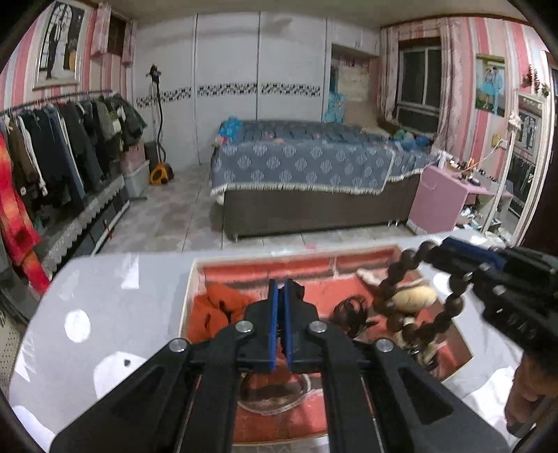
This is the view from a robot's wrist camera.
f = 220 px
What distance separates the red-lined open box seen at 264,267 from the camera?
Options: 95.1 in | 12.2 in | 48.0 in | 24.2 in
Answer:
12.2 in
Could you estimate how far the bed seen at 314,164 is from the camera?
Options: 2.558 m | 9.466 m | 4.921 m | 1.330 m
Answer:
1.330 m
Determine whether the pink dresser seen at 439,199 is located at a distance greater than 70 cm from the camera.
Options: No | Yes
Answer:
Yes
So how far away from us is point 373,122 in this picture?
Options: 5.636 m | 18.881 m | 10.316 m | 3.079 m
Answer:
3.079 m
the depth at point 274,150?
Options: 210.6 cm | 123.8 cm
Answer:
123.8 cm
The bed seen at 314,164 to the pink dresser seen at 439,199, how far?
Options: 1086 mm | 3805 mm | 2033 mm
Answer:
1086 mm
